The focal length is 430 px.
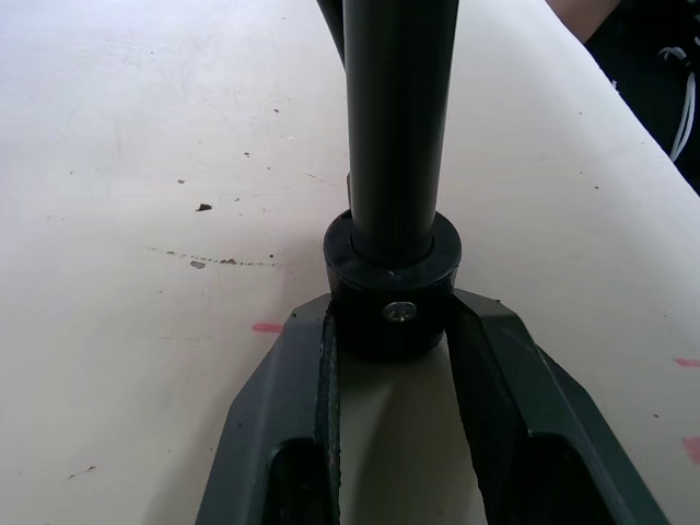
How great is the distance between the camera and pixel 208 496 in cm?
5.5

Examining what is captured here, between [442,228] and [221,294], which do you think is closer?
[442,228]

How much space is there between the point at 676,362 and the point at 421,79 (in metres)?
0.098

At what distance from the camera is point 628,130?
17.6 cm

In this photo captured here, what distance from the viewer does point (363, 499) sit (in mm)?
81

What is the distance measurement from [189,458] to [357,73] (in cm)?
7.7

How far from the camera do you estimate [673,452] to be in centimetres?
9.2

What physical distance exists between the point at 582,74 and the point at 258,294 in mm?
189

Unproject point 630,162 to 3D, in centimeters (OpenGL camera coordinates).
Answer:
(10.5, 3.8, -16.3)

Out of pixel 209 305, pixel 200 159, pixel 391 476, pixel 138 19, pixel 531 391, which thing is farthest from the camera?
pixel 138 19

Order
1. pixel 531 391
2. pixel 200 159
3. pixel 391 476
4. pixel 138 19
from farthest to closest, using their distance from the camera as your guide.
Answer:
pixel 138 19
pixel 200 159
pixel 391 476
pixel 531 391

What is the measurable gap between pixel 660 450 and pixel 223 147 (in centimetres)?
15.0

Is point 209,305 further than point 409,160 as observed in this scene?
Yes

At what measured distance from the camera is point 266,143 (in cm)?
15.6

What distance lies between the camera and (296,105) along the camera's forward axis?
174 mm

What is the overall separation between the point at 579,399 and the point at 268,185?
0.107m

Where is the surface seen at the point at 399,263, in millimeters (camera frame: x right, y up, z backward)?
(9, 0, -80)

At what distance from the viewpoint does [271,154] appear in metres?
0.152

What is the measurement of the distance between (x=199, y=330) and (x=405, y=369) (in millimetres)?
49

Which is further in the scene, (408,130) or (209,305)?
(209,305)

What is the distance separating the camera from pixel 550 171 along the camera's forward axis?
6.24 inches

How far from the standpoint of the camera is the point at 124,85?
0.586ft

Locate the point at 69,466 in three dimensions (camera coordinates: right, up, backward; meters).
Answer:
(-0.054, -0.039, -0.083)
